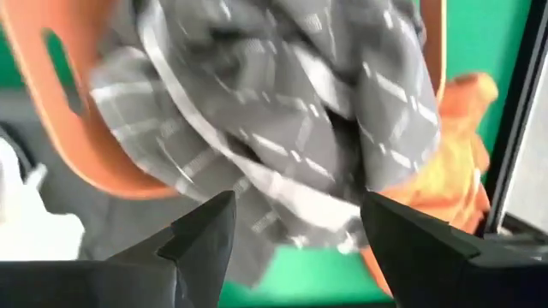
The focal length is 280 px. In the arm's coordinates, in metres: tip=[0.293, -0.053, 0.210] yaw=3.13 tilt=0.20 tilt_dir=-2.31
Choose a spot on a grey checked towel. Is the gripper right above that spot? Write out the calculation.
Grey checked towel: at (263, 95)
Spot straight below the gripper: (283, 167)
Gap right in the image ≈ -0.010 m
Gap up in the image ≈ 0.042 m
Image right, in the arm's axes = (cos(yaw), sin(yaw)) = (cos(3.13), sin(3.13)) = (-1.000, 0.012)
Image up, in the arm's axes = (-sin(yaw), cos(yaw)) = (-0.012, -1.000)
Move = gap right × image right + gap up × image up = -0.010 × (-1.000, 0.012) + 0.042 × (-0.012, -1.000) = (0.009, -0.042) m
Target = tip + move = (0.293, -0.053) + (0.009, -0.042) = (0.302, -0.095) m
Distance to move = √(0.009² + (-0.042)²) = 0.043 m
Lined up (within 0.02 m)? 0.043 ≥ 0.02, so no
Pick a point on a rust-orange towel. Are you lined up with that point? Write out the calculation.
Rust-orange towel: at (443, 192)
Spot straight below the gripper: (283, 167)
Gap right in the image ≈ 0.207 m
Gap up in the image ≈ -0.068 m
Image right, in the arm's axes = (cos(yaw), sin(yaw)) = (cos(3.13), sin(3.13)) = (-1.000, 0.012)
Image up, in the arm's axes = (-sin(yaw), cos(yaw)) = (-0.012, -1.000)
Move = gap right × image right + gap up × image up = 0.207 × (-1.000, 0.012) + (-0.068) × (-0.012, -1.000) = (-0.206, 0.070) m
Target = tip + move = (0.293, -0.053) + (-0.206, 0.070) = (0.087, 0.017) m
Distance to move = √((-0.206)² + 0.070²) = 0.218 m
Lined up (within 0.02 m)? 0.218 ≥ 0.02, so no
